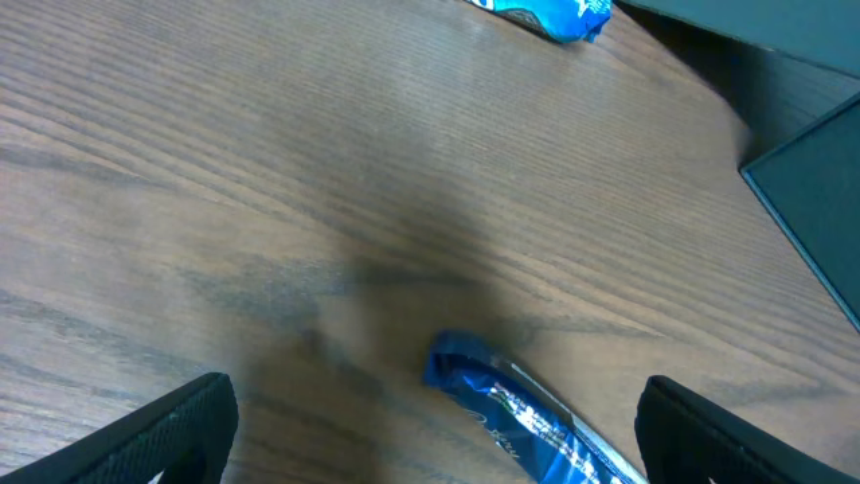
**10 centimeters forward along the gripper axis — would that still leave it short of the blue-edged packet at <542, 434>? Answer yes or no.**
No

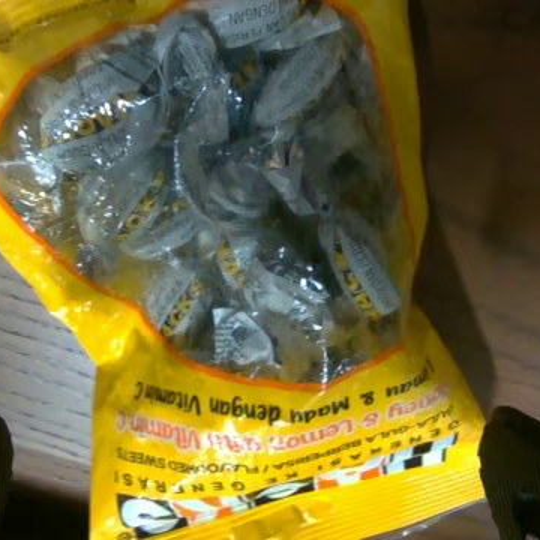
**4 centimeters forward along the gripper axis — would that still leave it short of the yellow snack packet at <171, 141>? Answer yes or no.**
No

